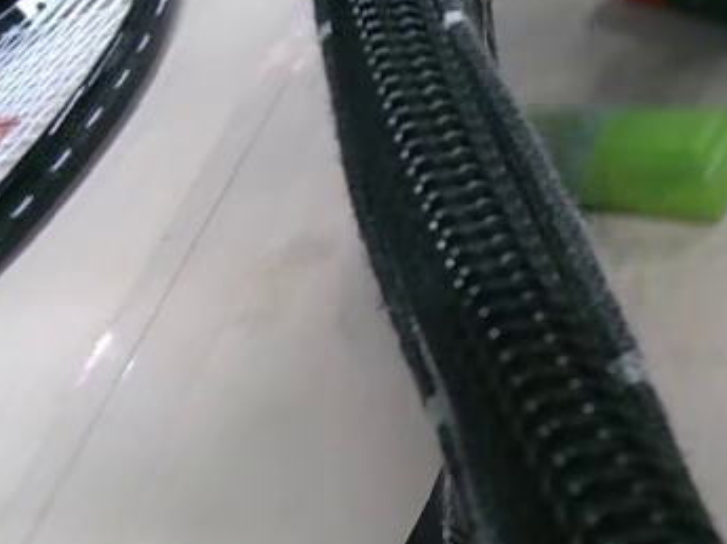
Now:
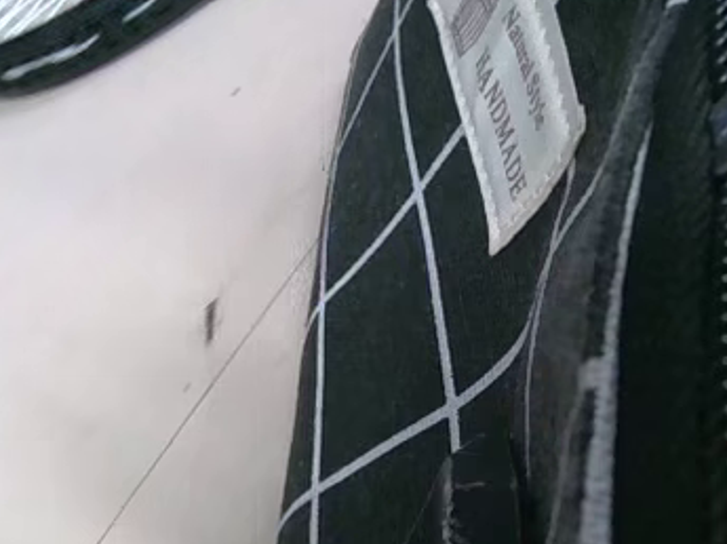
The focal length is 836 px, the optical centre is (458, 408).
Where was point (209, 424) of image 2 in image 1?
out of view
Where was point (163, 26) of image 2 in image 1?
out of view
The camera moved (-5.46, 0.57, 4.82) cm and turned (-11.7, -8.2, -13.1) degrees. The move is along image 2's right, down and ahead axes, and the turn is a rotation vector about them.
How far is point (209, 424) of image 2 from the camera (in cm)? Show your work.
Match in image 1: out of view, so can't triangulate
Estimated depth ≈ 18.5 cm
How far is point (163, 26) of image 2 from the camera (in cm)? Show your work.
Match in image 1: out of view, so can't triangulate
Estimated depth ≈ 31.1 cm
